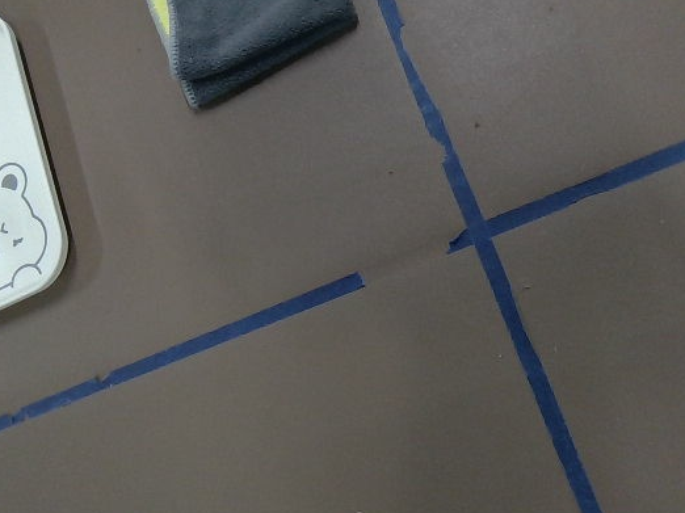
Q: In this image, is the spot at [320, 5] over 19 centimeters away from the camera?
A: Yep
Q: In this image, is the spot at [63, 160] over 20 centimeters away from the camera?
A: Yep
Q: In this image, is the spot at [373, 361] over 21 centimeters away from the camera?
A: Yep
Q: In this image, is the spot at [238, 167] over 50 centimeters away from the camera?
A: Nope
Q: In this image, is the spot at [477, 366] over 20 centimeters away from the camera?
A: Yep
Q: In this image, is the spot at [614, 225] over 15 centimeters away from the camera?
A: Yep
